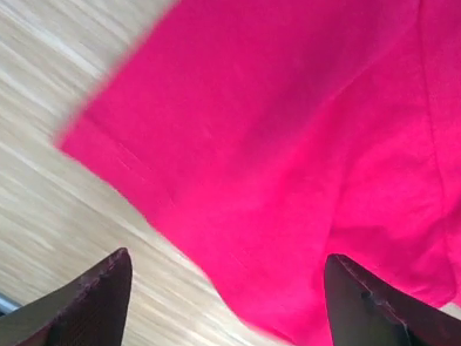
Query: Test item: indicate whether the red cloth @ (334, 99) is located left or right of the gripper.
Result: right
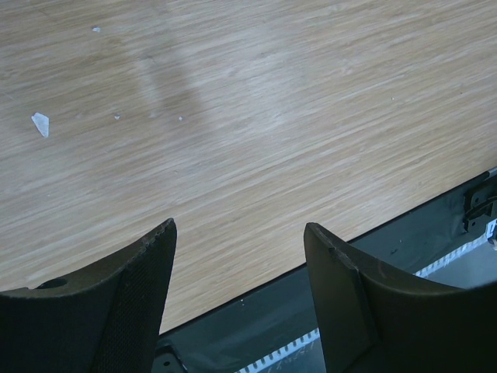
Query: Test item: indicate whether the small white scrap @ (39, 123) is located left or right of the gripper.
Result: left
